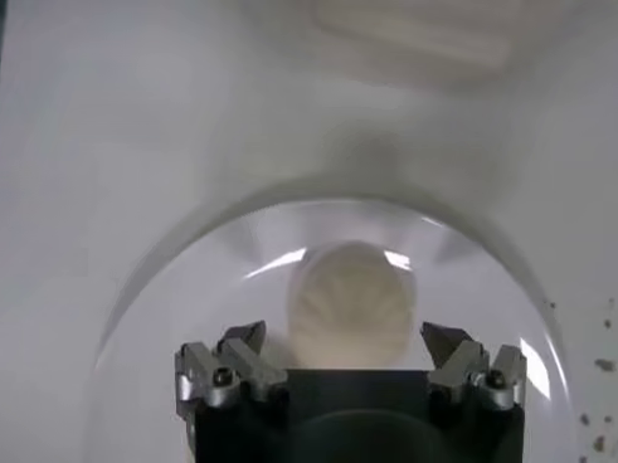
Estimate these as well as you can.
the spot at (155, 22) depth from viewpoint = 0.290 meters
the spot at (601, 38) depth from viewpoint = 0.294 meters
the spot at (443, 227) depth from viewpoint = 0.260 meters
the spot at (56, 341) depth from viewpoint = 0.278 meters
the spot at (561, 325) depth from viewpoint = 0.284 meters
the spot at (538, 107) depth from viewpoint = 0.290 meters
